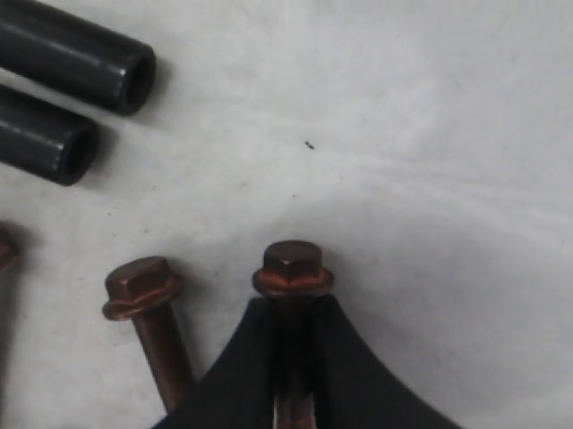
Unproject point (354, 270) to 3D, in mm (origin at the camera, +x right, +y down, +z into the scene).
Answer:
(17, 19, 114)

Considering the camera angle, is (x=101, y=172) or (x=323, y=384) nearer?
(x=323, y=384)

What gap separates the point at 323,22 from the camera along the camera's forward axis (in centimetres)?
10.4

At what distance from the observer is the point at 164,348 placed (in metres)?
0.109

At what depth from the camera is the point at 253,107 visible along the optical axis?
10.7 cm

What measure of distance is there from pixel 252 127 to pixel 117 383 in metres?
0.079

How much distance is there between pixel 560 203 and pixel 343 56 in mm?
66

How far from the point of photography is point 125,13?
0.340ft

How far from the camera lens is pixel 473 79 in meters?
0.106

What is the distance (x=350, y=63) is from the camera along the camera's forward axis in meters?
0.105

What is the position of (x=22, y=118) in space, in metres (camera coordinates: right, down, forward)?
(-0.056, -0.016, 0.093)

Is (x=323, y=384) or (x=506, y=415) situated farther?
(x=506, y=415)

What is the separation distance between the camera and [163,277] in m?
0.106

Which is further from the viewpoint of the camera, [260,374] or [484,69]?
[484,69]

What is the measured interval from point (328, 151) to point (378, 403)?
2.31 inches

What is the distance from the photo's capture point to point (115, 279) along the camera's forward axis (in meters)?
0.102

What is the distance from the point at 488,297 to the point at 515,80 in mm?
55

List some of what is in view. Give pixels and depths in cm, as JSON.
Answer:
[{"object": "bolt", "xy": [293, 269], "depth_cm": 9.9}]
